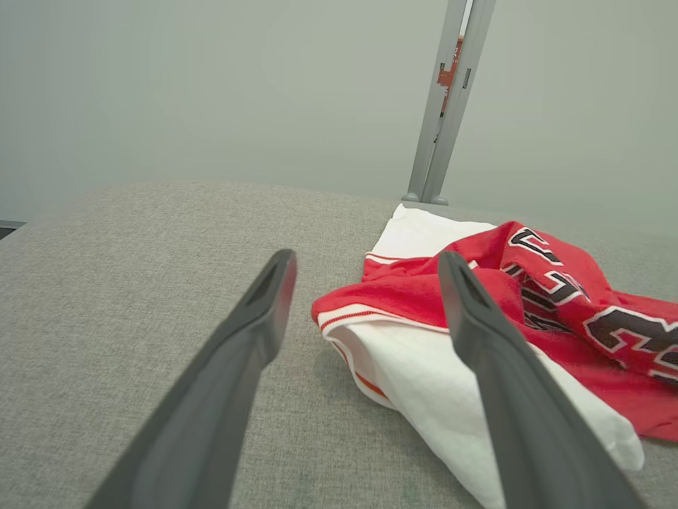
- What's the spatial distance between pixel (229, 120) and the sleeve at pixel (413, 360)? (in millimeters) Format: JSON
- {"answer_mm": 641}
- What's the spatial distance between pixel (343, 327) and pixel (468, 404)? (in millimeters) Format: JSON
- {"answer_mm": 66}
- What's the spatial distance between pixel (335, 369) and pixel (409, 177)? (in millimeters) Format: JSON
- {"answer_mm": 584}
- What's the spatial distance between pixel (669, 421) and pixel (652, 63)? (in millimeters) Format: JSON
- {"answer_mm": 711}
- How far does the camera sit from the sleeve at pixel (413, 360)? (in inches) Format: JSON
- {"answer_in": 6.3}
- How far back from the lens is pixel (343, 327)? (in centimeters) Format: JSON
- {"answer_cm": 17.1}
